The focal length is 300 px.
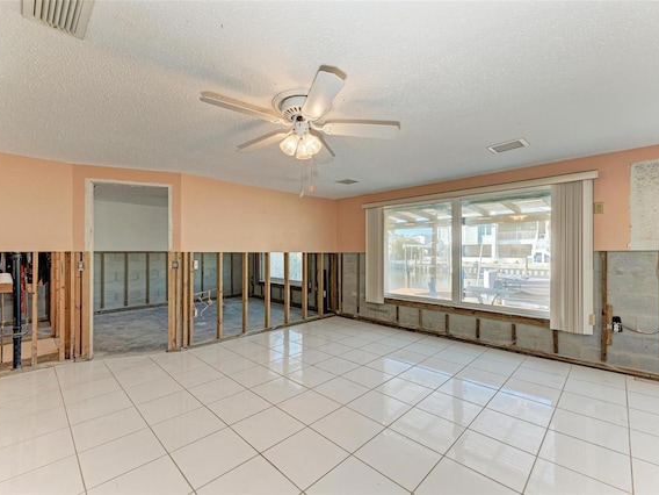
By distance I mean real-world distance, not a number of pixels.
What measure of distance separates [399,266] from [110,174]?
4.87 m

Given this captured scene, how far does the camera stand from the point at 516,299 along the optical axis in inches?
172

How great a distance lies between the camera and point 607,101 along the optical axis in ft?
7.72

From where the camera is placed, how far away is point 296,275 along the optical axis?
7.53 m

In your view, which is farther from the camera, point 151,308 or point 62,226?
point 151,308

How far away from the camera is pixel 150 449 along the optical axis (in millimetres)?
2063

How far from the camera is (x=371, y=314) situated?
6.00m

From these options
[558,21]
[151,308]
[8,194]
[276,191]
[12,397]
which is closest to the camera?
[558,21]

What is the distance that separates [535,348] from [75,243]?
6.25 m

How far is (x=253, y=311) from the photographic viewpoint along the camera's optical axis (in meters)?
6.83

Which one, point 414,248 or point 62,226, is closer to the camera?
point 62,226

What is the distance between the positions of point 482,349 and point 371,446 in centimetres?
295

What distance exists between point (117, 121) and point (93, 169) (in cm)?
177

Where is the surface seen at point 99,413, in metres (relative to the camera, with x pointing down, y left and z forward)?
(1.44, 2.01, 2.49)

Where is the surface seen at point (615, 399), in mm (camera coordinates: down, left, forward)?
(1451, -2732, 2963)

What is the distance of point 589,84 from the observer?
2.10 meters

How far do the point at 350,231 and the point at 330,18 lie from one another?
199 inches

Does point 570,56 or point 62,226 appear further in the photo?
point 62,226

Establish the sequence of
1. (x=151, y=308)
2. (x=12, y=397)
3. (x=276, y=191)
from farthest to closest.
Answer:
(x=151, y=308) → (x=276, y=191) → (x=12, y=397)

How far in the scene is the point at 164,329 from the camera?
529cm

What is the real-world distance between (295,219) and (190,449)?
14.0ft

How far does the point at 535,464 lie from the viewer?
206cm

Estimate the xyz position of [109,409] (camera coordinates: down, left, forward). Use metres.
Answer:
(1.44, 1.96, 2.55)
